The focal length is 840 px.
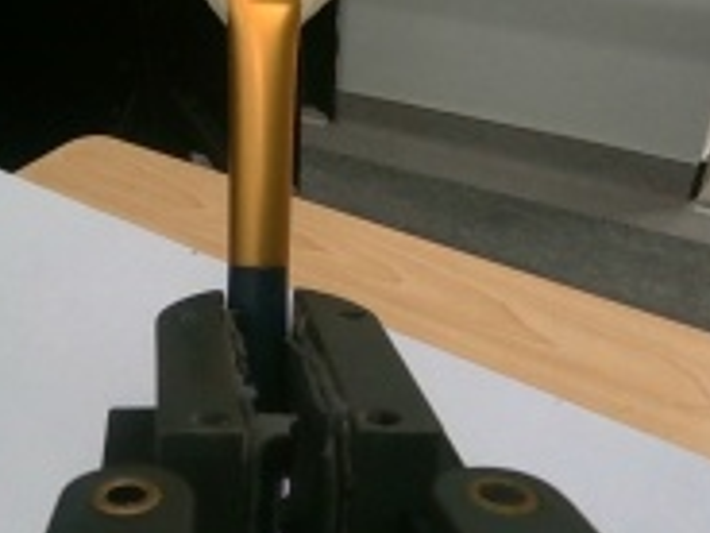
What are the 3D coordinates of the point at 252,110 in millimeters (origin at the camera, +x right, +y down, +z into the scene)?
(-11, -17, 93)

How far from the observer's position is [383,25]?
5.916ft

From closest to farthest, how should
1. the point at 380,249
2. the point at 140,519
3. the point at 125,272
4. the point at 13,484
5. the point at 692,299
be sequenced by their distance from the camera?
the point at 140,519 → the point at 13,484 → the point at 125,272 → the point at 380,249 → the point at 692,299

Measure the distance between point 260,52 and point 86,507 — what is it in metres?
0.051

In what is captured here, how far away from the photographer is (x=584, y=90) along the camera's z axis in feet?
5.566

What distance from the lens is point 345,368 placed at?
88 mm

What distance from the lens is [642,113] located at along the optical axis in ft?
5.484

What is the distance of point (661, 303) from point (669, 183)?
0.314 m

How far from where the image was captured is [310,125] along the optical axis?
1970 millimetres

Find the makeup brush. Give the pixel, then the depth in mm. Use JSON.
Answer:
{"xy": [260, 98], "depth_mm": 92}

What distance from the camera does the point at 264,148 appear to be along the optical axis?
0.093 metres

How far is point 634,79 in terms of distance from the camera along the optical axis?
1648 mm

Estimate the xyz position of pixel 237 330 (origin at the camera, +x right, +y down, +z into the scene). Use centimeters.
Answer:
(-1.4, 0.7, 9.6)

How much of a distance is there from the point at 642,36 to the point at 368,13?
51.8 centimetres

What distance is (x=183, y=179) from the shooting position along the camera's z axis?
0.553 m

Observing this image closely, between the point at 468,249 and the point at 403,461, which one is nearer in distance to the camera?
the point at 403,461

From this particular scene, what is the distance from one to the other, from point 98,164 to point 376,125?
1403 millimetres

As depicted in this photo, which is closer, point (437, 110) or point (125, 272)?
point (125, 272)
